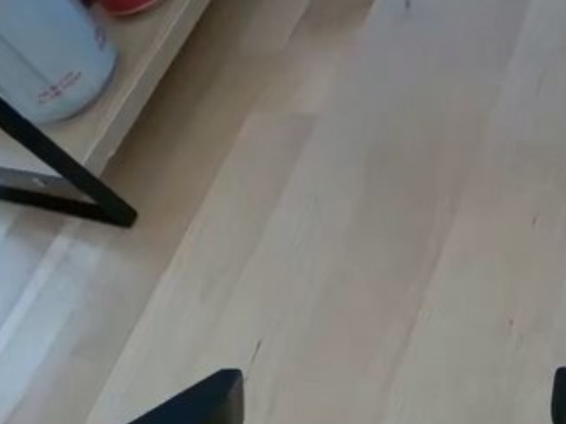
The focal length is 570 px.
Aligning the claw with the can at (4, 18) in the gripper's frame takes 16.1 centimeters to the left and 8.6 centimeters up.
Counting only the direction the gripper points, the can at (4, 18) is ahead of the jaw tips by 18.3 centimeters.
